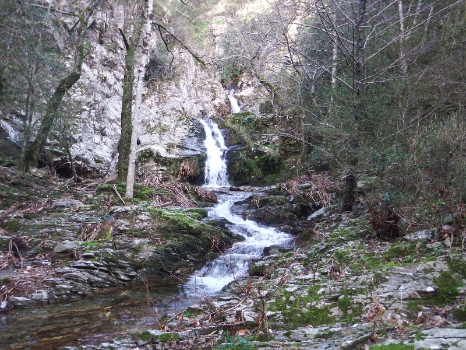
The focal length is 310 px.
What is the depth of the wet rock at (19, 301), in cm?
507.4
